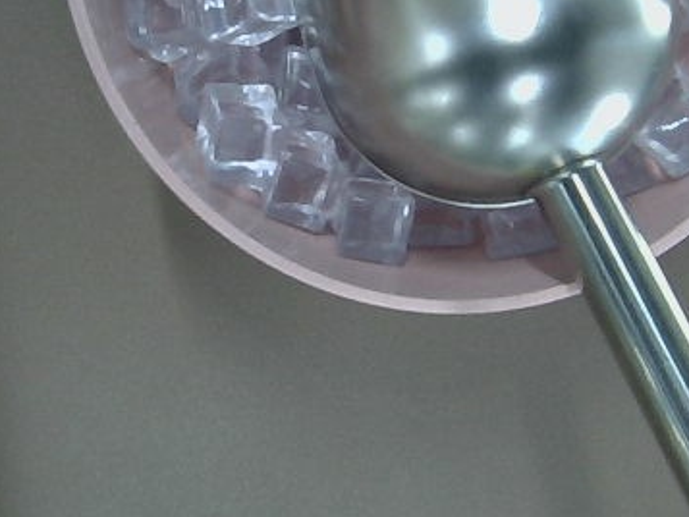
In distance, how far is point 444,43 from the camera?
22.1 centimetres

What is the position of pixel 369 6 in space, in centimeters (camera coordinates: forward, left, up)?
(22.8, -0.6, 6.5)

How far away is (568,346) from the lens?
1.117ft

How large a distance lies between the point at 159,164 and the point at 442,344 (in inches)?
6.07

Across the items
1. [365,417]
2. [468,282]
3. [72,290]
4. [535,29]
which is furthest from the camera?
[365,417]

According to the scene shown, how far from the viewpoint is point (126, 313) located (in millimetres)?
313

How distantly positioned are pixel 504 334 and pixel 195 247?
118mm

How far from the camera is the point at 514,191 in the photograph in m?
0.23

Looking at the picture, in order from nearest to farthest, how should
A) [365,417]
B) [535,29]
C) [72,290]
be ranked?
1. [535,29]
2. [72,290]
3. [365,417]

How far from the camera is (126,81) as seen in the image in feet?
0.72

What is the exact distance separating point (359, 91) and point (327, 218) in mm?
43

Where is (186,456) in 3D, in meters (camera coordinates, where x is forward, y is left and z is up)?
(0.322, 0.057, -0.071)

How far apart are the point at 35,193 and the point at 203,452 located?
0.11 m

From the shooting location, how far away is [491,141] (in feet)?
0.73

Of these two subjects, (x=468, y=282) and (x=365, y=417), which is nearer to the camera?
(x=468, y=282)

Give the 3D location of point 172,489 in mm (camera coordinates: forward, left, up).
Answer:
(323, 62, -83)

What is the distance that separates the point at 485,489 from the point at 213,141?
0.574 feet

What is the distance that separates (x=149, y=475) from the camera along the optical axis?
12.63 inches

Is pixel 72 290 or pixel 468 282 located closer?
pixel 468 282

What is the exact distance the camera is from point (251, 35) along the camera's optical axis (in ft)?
0.82

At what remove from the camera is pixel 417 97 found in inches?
8.85

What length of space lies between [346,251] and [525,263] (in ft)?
0.16

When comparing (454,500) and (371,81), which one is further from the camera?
(454,500)
